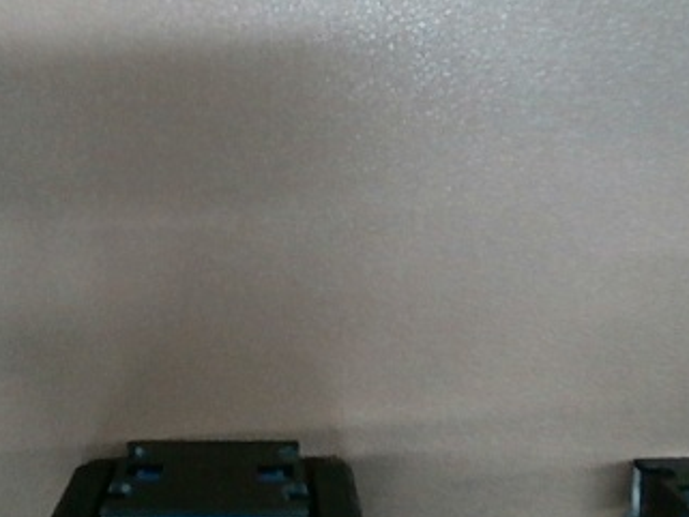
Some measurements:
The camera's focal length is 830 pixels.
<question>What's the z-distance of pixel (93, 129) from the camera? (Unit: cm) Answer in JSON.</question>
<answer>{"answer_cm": 13.5}</answer>
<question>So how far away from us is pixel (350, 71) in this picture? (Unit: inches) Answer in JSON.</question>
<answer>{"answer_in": 5.4}</answer>
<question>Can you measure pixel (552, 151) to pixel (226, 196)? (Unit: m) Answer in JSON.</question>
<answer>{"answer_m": 0.056}</answer>
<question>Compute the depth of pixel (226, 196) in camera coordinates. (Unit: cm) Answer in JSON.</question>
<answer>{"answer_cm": 14.0}</answer>
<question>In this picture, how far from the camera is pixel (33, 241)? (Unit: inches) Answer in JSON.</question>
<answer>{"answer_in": 5.4}</answer>
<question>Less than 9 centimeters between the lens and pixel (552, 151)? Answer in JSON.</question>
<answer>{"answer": false}</answer>
